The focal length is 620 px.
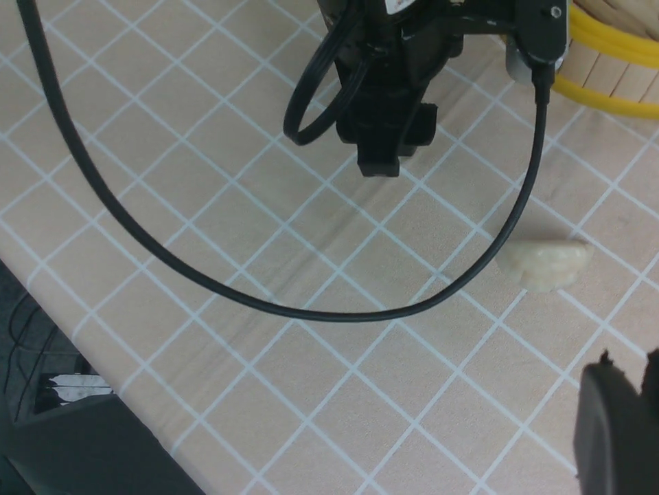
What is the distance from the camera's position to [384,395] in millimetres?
370

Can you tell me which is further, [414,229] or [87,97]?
[87,97]

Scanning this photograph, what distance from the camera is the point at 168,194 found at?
17.01 inches

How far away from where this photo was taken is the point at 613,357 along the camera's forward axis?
0.361 metres

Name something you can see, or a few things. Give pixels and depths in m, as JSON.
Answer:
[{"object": "spare dumpling", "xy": [544, 262], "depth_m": 0.364}]

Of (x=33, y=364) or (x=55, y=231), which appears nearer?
(x=55, y=231)

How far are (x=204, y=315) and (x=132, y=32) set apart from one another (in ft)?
0.742

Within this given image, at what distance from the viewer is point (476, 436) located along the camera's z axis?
1.167 ft

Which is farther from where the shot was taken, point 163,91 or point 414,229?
point 163,91

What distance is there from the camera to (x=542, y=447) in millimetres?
349

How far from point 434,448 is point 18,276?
29.0 cm

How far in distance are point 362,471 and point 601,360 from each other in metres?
0.156

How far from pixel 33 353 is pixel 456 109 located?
1142mm

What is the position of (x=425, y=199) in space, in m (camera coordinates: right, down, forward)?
(0.064, -0.032, 0.409)

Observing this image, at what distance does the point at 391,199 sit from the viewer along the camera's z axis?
0.412 meters

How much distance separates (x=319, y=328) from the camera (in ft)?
1.275

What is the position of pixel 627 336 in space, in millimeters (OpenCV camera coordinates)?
(180, 54, 363)

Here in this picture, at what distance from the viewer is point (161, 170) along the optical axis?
17.28 inches
